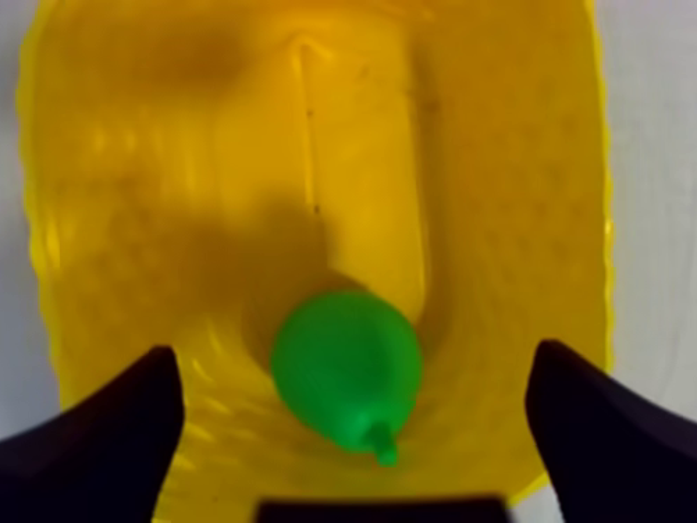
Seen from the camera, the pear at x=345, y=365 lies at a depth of 20.4 cm.
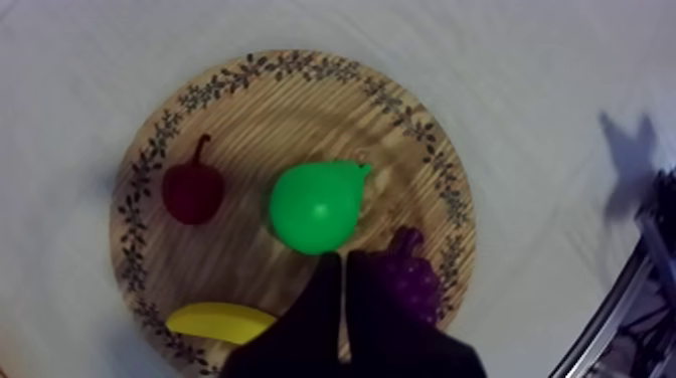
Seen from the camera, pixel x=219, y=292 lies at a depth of 32.2 cm.
